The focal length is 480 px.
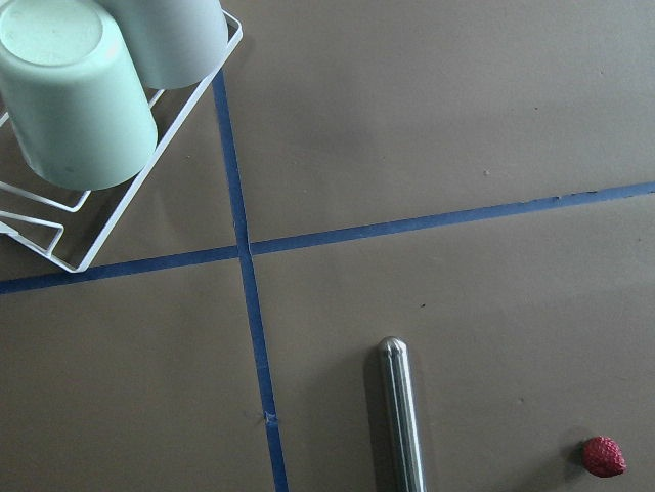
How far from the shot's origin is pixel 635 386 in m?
0.404

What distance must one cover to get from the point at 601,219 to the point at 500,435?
199 mm

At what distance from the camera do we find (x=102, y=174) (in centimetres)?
26.5

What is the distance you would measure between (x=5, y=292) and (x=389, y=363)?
0.292m

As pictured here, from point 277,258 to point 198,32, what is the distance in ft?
0.568

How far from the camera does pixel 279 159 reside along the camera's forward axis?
0.376 meters

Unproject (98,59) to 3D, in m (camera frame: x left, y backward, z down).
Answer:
(0.105, -0.218, -0.087)

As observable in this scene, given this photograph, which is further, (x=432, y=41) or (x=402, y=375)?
(x=432, y=41)

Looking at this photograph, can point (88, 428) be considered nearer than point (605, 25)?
Yes

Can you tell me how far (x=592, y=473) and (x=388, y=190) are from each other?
0.280 metres

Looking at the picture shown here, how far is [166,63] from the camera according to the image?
0.265 metres

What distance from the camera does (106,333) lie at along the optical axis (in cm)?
35.9

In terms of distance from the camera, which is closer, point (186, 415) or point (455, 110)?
point (186, 415)

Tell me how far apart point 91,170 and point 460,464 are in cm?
34.6

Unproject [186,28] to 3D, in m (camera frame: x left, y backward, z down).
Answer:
(0.075, -0.254, -0.117)

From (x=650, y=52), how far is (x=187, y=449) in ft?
1.666

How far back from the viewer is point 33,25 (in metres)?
0.214

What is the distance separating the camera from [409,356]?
1.260ft

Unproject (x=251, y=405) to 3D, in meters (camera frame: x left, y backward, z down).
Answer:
(0.060, -0.370, 0.121)

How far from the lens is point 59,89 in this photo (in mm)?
216

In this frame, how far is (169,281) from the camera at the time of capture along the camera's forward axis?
365 millimetres
